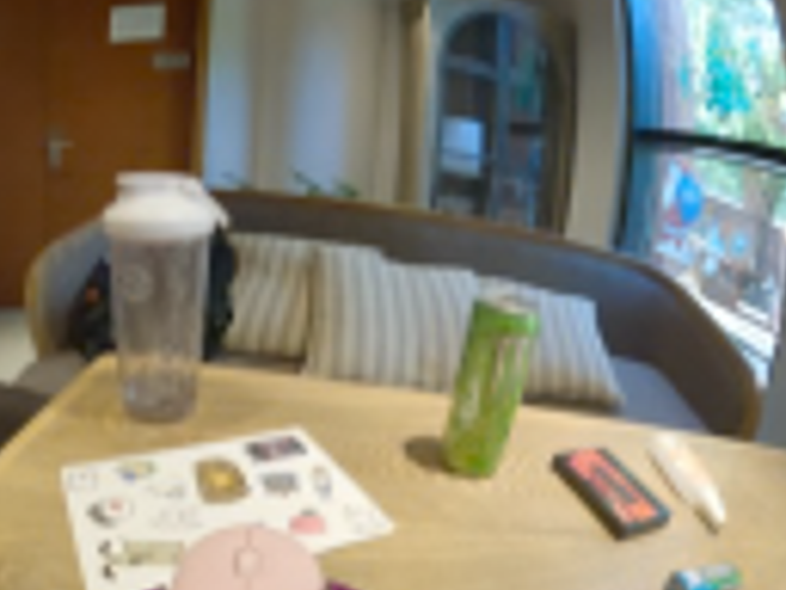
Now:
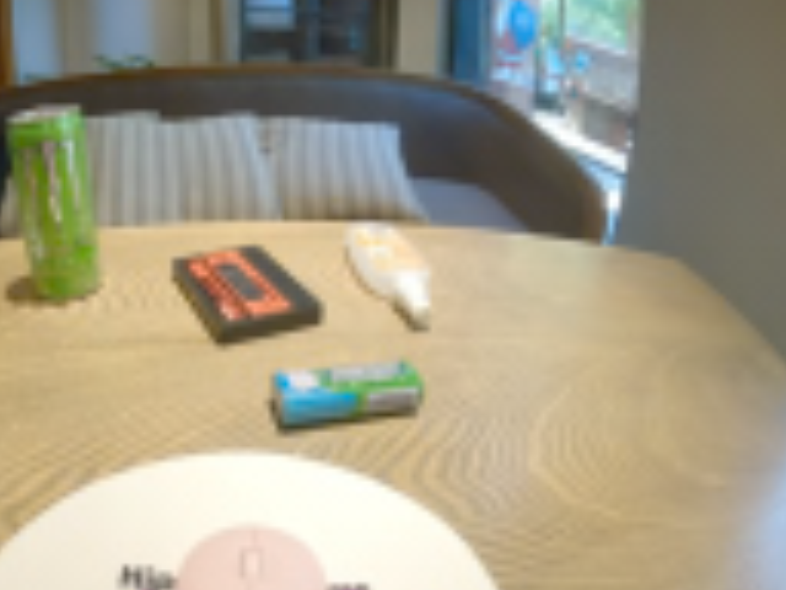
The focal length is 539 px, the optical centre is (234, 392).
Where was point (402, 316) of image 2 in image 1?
[702, 521]
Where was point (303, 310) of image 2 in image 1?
[661, 516]
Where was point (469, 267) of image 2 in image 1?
[722, 477]
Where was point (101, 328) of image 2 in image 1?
[525, 513]
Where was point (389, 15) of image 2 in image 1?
[566, 173]
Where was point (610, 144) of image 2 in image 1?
[755, 328]
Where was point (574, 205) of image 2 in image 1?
[737, 397]
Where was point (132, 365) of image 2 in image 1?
[568, 554]
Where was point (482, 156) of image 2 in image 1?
[659, 338]
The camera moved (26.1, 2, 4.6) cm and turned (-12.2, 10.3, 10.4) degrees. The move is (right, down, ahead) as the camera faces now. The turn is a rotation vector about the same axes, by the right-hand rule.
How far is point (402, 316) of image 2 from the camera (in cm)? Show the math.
Same point in image 1: (702, 521)
Lens distortion: too large to triangulate
Depth by eye ≈ 38.4 cm
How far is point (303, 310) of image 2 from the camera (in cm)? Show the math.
Same point in image 1: (661, 516)
Lens distortion: too large to triangulate
Depth by eye ≈ 36.4 cm
